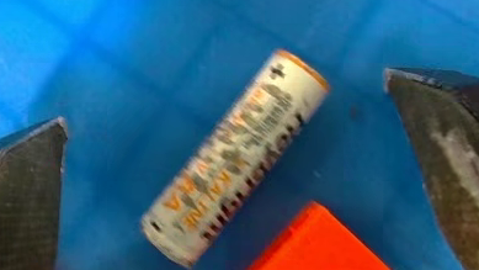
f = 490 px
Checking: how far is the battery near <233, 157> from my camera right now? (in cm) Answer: around 10.3 cm
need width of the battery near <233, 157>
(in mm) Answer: around 14 mm
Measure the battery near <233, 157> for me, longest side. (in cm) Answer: around 5.0 cm
